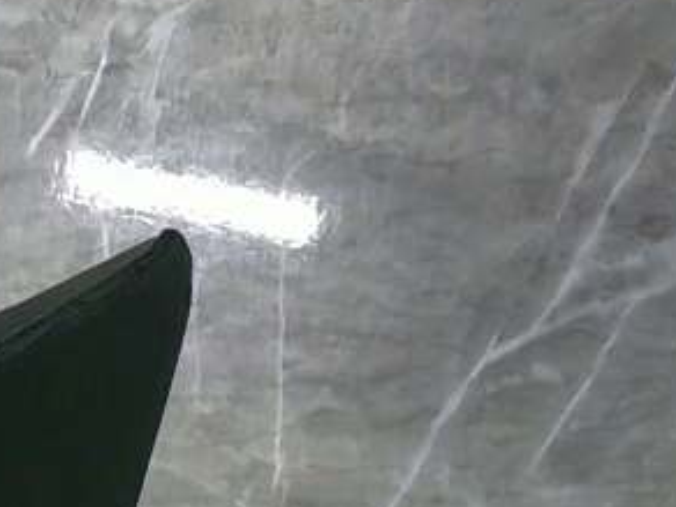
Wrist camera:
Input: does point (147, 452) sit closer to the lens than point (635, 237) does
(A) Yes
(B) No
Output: A
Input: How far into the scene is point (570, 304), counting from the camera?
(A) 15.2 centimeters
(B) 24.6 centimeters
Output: B
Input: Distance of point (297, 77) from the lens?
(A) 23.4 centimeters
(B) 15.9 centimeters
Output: A
